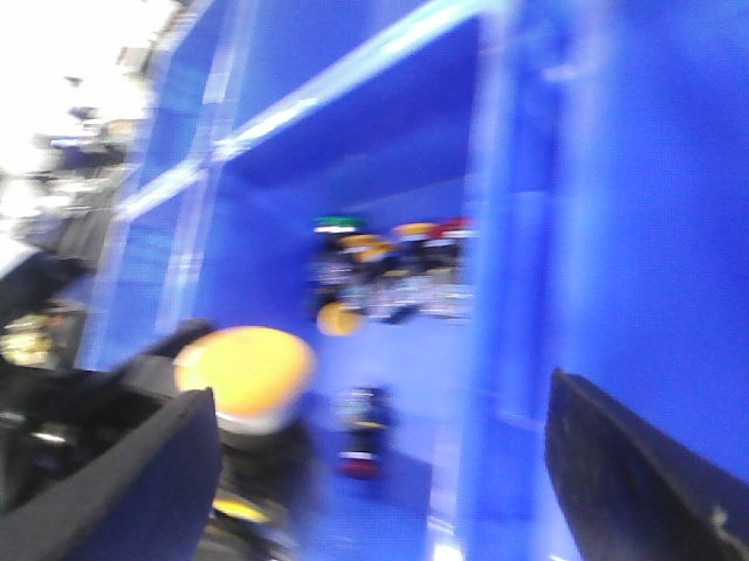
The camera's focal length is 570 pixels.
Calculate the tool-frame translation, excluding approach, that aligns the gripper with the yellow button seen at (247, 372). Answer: To line the gripper up with the yellow button seen at (247, 372) in its own frame, it should move 46 mm to the left and 32 mm down.
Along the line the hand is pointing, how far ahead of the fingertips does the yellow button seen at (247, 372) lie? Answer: 73 mm.
